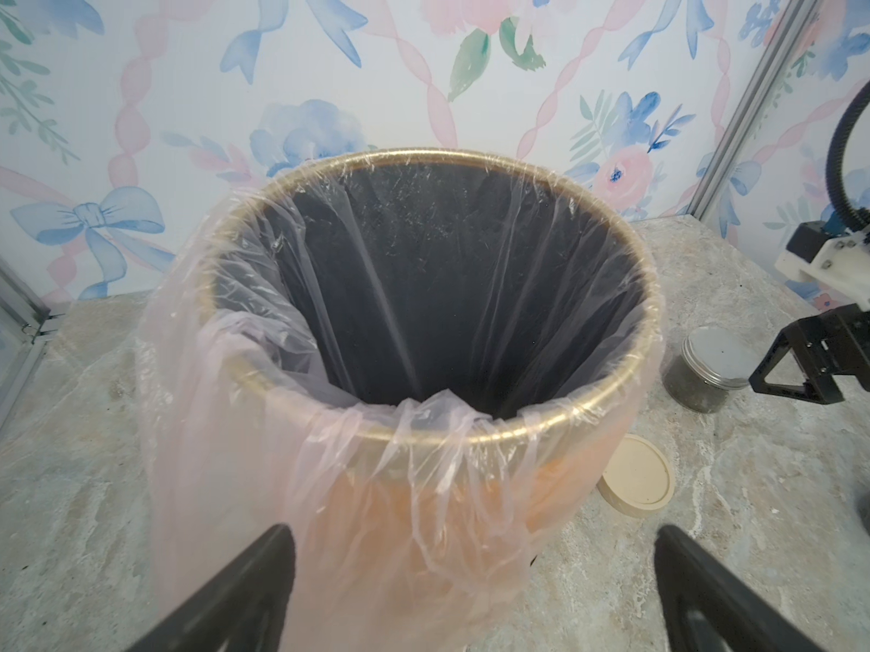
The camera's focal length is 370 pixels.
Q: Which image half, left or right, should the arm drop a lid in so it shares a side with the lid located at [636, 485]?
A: right
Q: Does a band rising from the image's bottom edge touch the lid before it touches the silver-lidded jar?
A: yes
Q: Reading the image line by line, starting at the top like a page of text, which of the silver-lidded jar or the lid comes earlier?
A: the silver-lidded jar
